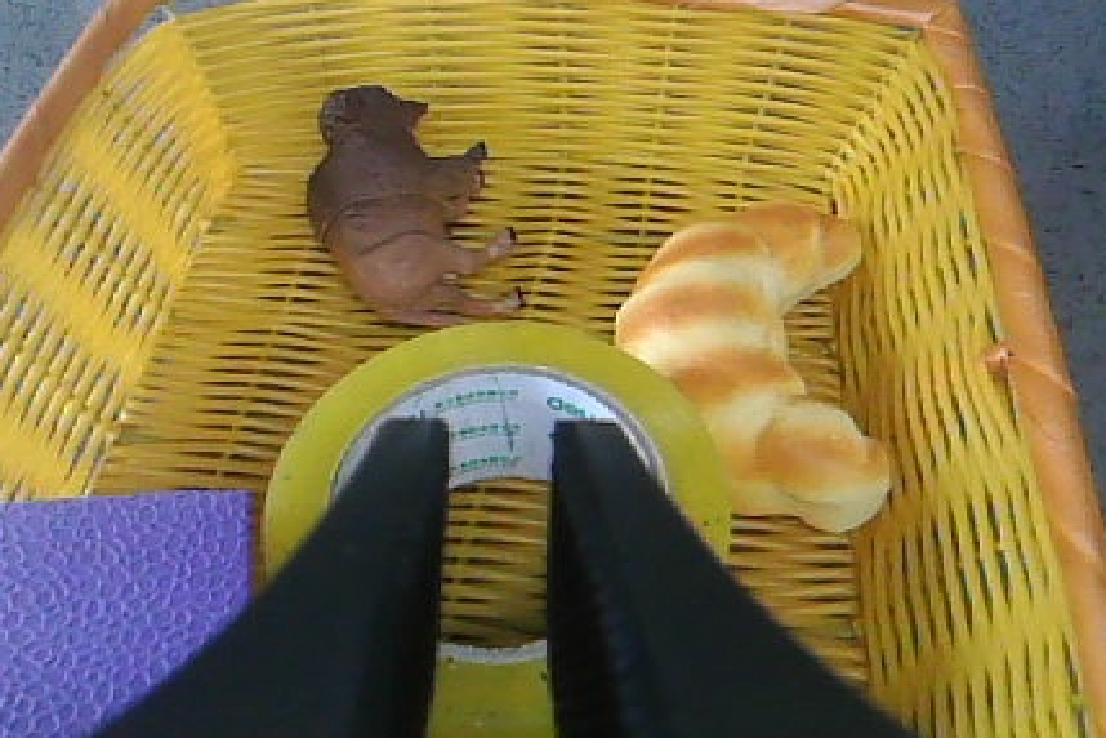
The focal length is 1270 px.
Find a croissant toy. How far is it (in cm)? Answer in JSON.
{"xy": [707, 303], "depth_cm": 35.9}
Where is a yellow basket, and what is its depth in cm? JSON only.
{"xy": [130, 316], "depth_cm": 39.4}
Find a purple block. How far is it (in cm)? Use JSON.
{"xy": [88, 594], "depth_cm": 27.3}
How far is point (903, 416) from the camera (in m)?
0.35
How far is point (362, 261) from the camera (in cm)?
40.2
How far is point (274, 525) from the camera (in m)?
0.30
